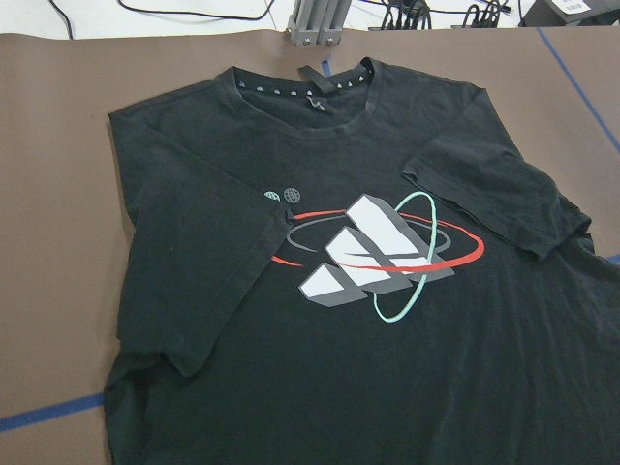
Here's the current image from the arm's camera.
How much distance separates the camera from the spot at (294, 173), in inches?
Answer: 19.1 inches from the camera.
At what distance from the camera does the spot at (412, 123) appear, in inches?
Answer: The depth is 22.2 inches.
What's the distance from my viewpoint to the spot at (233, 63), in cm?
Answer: Maybe 54.5 centimeters.
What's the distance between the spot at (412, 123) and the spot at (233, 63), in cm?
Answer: The distance is about 23.1 centimeters.
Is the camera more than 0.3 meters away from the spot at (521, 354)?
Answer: Yes
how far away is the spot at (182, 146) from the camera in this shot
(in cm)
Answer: The depth is 46.6 centimeters.
